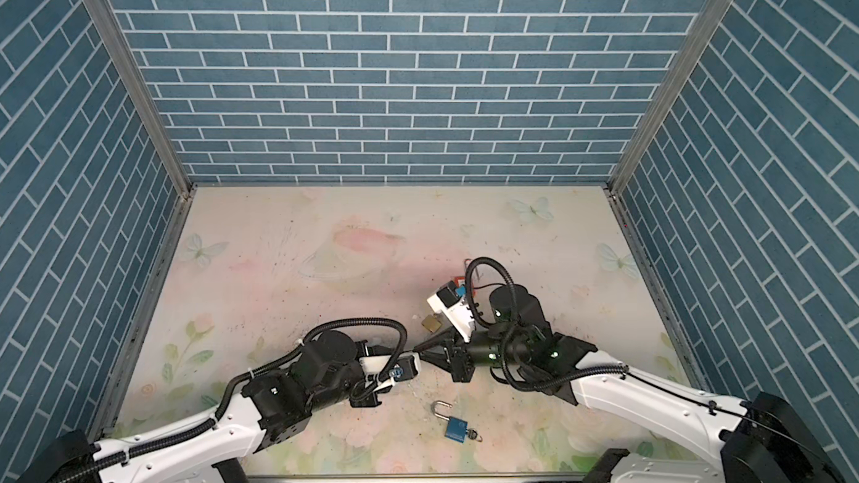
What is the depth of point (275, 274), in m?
1.061
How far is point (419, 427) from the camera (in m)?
0.839
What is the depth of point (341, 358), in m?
0.604
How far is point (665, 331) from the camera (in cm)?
97.2
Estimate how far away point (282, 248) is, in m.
1.108
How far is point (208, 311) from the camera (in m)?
1.000
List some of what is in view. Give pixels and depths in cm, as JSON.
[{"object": "blue padlock with key", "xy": [458, 430], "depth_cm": 82.9}]
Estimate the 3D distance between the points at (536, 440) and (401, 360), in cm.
36.7
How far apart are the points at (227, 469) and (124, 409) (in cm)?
33.7
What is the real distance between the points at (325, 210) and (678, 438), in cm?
88.6
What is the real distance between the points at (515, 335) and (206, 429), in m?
0.419
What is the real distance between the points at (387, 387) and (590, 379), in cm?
29.8
